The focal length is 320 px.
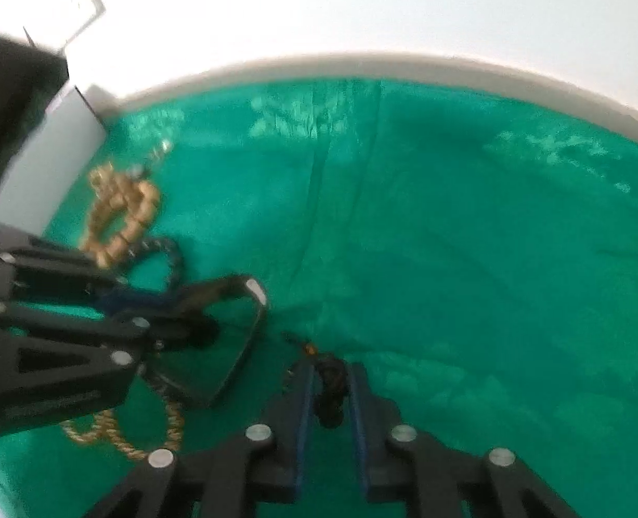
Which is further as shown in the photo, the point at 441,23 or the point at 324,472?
the point at 441,23

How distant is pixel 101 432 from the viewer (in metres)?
0.137

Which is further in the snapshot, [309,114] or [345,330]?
[309,114]

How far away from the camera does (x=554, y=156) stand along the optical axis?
0.162 m

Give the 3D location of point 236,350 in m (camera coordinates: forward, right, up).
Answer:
(0.150, -0.041, -0.045)

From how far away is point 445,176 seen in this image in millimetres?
177

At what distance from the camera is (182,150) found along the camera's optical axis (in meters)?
0.262

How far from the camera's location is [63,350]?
71mm

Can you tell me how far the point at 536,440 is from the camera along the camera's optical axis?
0.096 m

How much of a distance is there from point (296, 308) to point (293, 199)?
72 mm

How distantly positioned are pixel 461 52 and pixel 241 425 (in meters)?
0.271

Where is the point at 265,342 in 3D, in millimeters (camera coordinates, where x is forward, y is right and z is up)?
(150, -26, -40)

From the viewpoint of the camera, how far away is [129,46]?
24.2 centimetres

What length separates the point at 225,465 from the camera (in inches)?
2.41

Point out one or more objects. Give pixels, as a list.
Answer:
- jade pendant necklace (330,389)

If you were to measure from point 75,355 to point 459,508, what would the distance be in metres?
0.108

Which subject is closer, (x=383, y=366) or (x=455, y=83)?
(x=383, y=366)

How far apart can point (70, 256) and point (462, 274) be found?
7.69 inches
